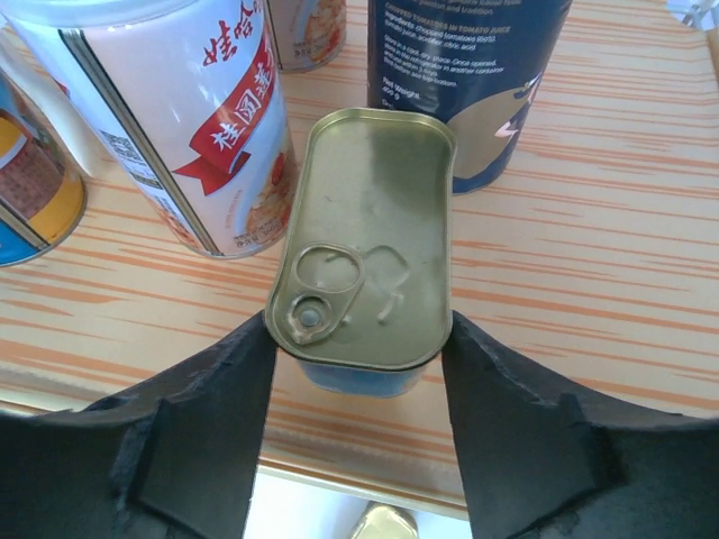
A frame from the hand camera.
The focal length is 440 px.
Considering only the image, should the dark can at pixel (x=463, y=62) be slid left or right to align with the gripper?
left
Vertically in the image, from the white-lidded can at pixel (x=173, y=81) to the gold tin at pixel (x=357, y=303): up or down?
down
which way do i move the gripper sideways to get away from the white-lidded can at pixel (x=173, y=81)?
right
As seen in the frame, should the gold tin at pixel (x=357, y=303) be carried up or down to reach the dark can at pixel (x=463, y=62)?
up
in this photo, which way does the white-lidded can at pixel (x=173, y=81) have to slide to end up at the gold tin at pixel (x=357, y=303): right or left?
right
